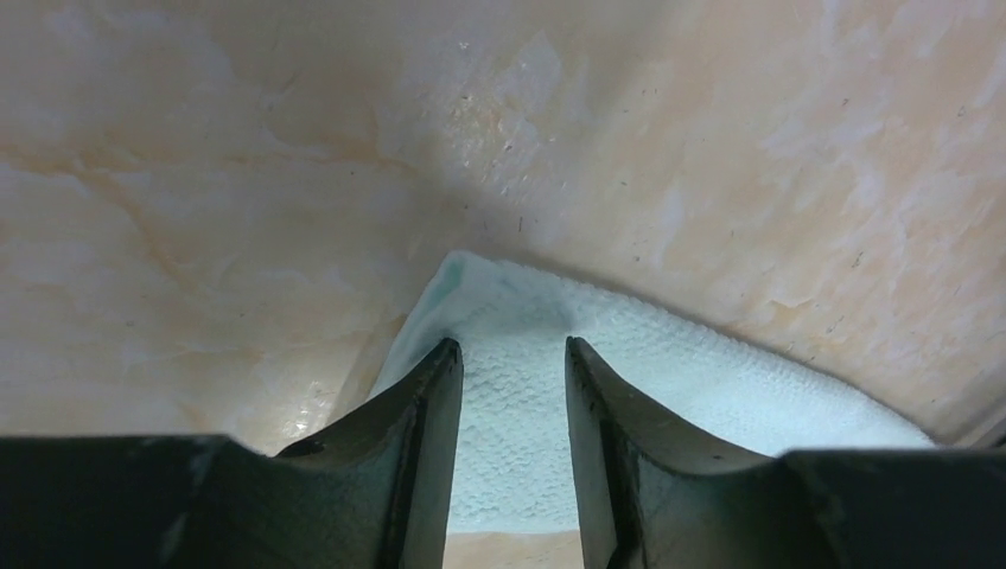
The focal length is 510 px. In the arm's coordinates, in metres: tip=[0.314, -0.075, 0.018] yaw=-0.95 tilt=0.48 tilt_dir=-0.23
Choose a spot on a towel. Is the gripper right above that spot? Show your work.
Towel: pixel (501, 305)
Going straight down, the gripper lands at: (500, 332)
Offset right in the image: about 0.000 m
Offset up in the image: about 0.010 m
Image right, in the arm's axes = (cos(yaw), sin(yaw)) = (cos(-0.95), sin(-0.95)) = (0.582, -0.813)
Image up, in the arm's axes = (-sin(yaw), cos(yaw)) = (0.813, 0.582)
Move = offset right * image right + offset up * image up = 0.000 * (0.582, -0.813) + 0.010 * (0.813, 0.582) = (0.008, 0.006) m
Goal = tip + move = (0.314, -0.075) + (0.008, 0.006) = (0.322, -0.069) m
Length of the move = sqrt(0.008^2 + 0.006^2) = 0.010 m
Lined up (within 0.02 m)? 0.010 < 0.02, so yes
